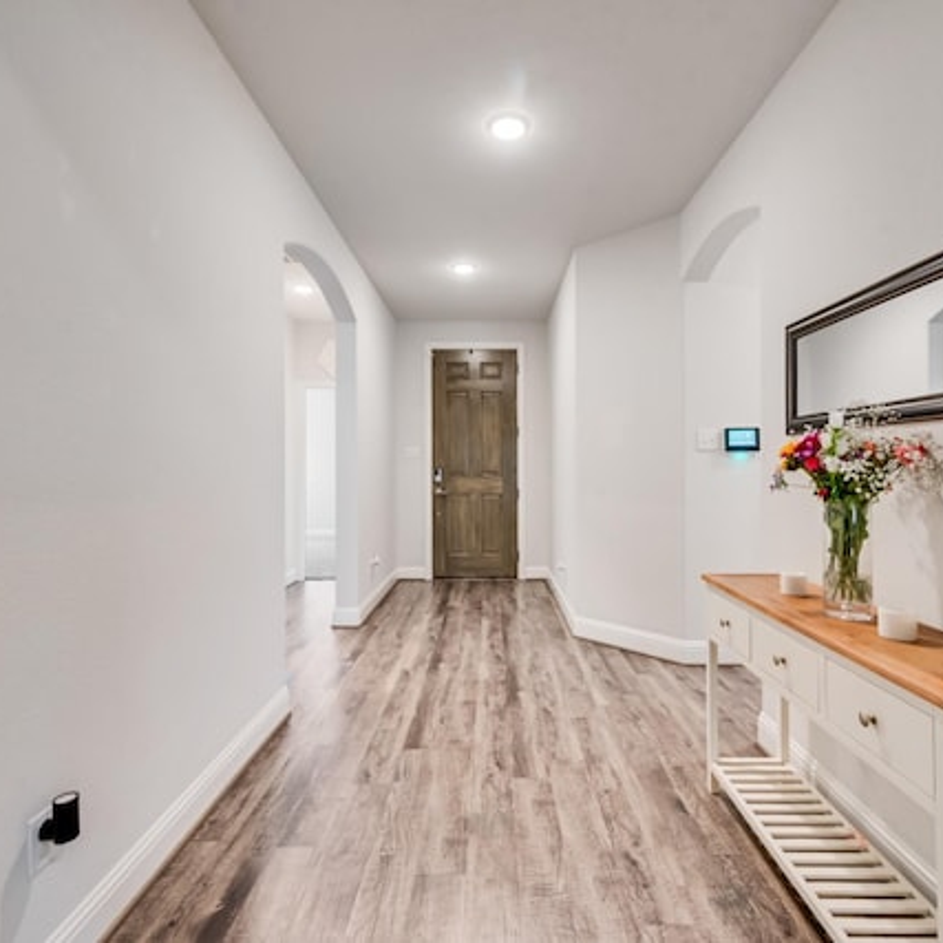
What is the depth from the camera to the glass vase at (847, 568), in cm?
163.3
